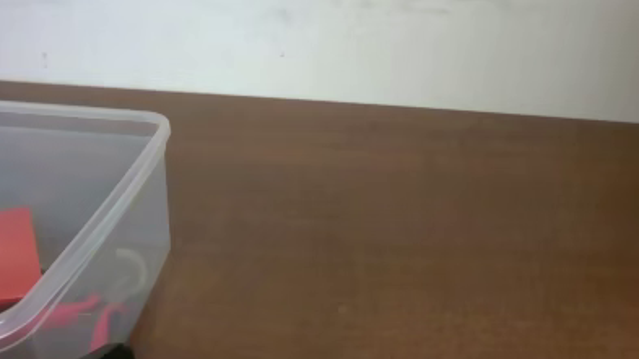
[request] Say the depth of the spot at (490, 0). A rough figure will do. Reply in plain English.
[reply] The spot at (490, 0) sits about 56cm away.
[request] Say the depth of the spot at (636, 220). A rough figure will do. Reply in plain English.
[reply] The spot at (636, 220) sits about 43cm away.
[request] Say the depth of the spot at (231, 138). A rough figure will do. Reply in plain English.
[reply] The spot at (231, 138) sits about 54cm away.
[request] Say the depth of the spot at (257, 83). A rough figure will do. Reply in plain English.
[reply] The spot at (257, 83) sits about 63cm away.
[request] Say the depth of the spot at (169, 150). A rough figure will do. Reply in plain English.
[reply] The spot at (169, 150) sits about 52cm away.
[request] Say the depth of the spot at (213, 198). A rough figure will do. Reply in plain English.
[reply] The spot at (213, 198) sits about 45cm away.
[request] Can you estimate how far the spot at (169, 150) is from the spot at (636, 220)? A rough figure will do. Reply in plain English.
[reply] The distance is about 43cm.
